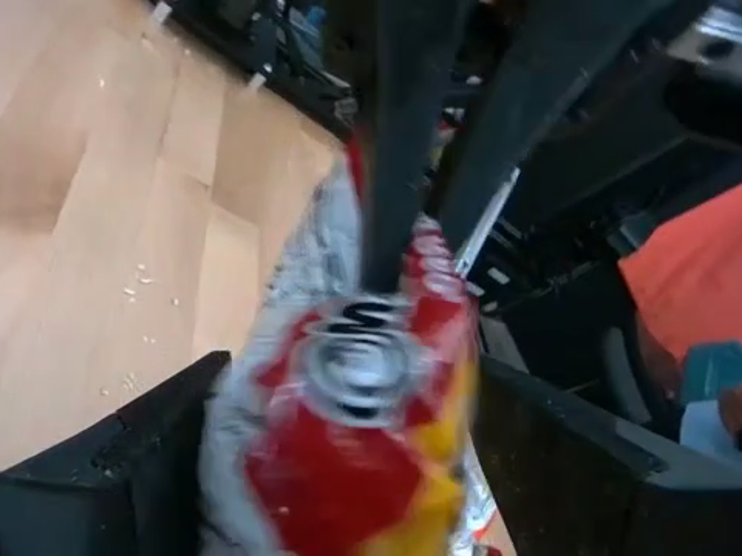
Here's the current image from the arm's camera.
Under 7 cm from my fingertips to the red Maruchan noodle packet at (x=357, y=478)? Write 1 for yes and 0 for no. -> 1
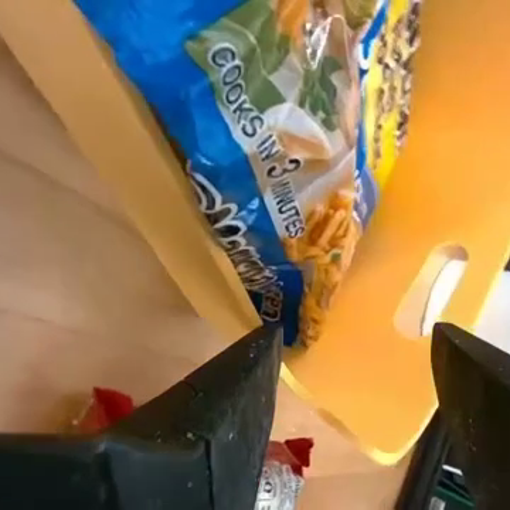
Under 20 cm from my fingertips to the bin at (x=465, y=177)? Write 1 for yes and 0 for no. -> 1
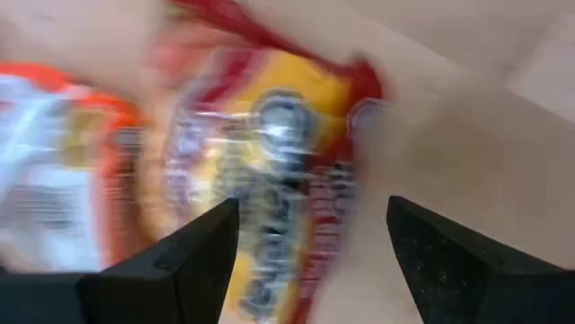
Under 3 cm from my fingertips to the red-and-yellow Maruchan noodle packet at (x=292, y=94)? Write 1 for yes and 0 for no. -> 0
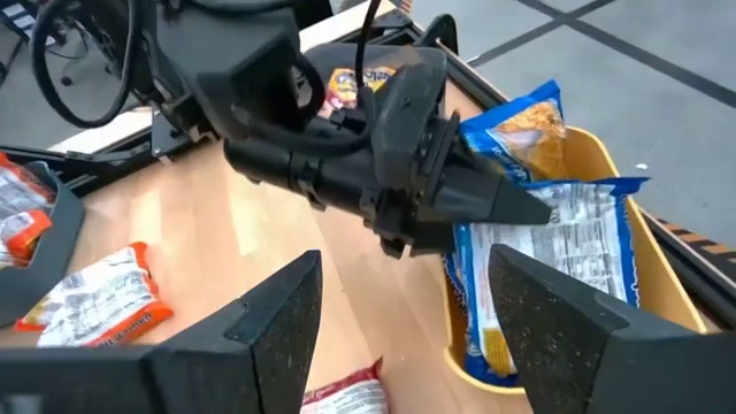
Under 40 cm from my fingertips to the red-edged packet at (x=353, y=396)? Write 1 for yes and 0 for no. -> 1
